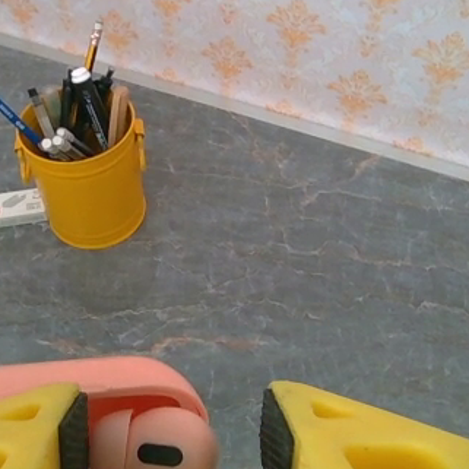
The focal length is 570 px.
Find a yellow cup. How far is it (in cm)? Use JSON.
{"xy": [94, 196], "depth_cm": 46.5}
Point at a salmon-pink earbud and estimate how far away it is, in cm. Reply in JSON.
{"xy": [155, 459], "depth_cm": 9.5}
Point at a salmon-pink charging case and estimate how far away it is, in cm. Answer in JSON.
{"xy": [132, 383], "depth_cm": 9.7}
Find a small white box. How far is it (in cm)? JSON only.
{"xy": [9, 208], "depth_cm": 53.3}
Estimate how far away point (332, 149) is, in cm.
58.4
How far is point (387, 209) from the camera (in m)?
0.530
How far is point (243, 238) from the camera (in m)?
0.516
